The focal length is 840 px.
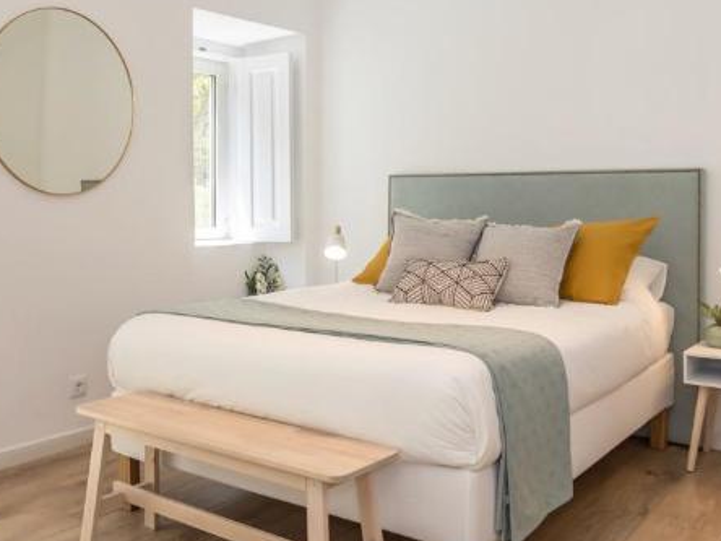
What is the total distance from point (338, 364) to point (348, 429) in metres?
0.18

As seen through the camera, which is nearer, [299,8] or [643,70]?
[643,70]

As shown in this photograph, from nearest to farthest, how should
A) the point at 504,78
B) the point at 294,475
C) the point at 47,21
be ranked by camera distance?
the point at 294,475 < the point at 47,21 < the point at 504,78

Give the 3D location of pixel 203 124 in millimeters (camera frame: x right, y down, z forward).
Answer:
(-1033, -961, 5359)

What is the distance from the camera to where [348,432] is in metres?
2.46

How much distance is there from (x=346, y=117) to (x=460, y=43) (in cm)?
86

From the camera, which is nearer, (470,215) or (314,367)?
(314,367)

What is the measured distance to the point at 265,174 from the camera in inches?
205

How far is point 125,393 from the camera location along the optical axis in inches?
117

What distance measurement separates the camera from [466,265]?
3.67 metres

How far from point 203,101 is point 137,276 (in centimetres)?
164

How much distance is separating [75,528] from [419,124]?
2.88 metres

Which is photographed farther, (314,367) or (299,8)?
(299,8)

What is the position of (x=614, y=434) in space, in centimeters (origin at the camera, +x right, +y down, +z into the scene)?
(92, 59, 325)

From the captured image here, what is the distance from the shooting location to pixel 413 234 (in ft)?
13.2

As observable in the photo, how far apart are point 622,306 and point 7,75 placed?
2.78 meters

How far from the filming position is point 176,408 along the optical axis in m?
2.73

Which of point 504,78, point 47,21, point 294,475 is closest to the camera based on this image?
point 294,475

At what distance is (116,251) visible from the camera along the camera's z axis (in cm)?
402

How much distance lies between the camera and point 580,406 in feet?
9.59

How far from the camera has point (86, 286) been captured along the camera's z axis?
153 inches

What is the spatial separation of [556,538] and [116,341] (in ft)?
5.49

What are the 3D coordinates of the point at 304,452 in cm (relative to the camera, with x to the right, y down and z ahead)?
(-16, 48, 229)
